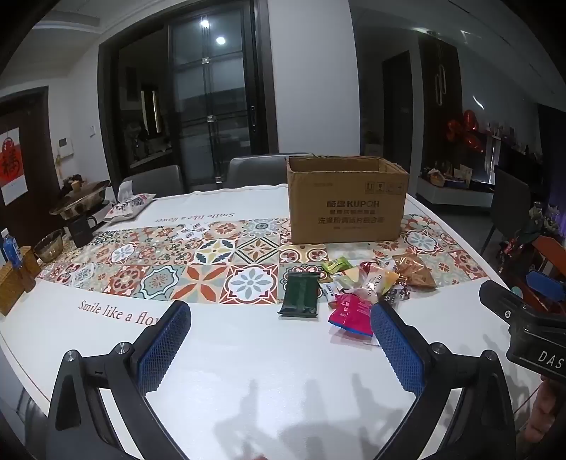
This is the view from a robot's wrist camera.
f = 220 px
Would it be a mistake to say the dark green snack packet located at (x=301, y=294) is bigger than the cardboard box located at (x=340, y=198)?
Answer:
yes
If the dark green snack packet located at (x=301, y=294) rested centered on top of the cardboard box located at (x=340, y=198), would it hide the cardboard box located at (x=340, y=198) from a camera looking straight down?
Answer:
no
